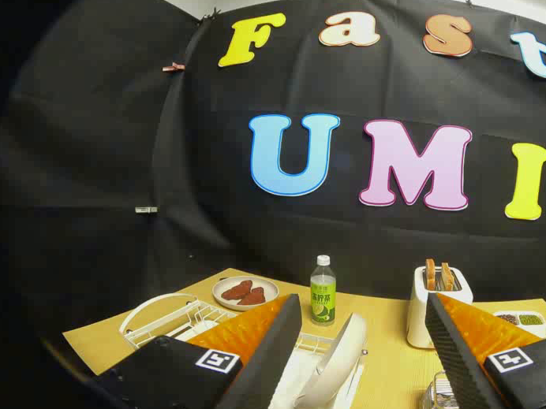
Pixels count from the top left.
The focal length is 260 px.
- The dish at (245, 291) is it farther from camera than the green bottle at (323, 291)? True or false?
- true
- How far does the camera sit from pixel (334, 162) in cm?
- 78.7 centimetres
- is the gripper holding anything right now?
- doesn't look like it, the jaws are open
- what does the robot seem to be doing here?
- it seems to be reaching over a table of kitchen items, but the exact task isn't clear.
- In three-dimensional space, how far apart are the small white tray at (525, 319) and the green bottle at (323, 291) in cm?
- 54.5 centimetres
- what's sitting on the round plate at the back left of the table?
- reddish-brown pieces that look like meat
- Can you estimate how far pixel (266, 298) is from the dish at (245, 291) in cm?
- 6.7 centimetres
